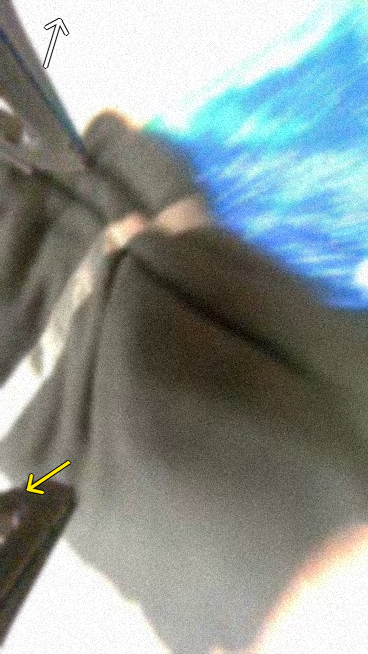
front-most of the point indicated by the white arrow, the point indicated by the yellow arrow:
point indicated by the yellow arrow
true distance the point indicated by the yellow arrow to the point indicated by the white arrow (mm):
289
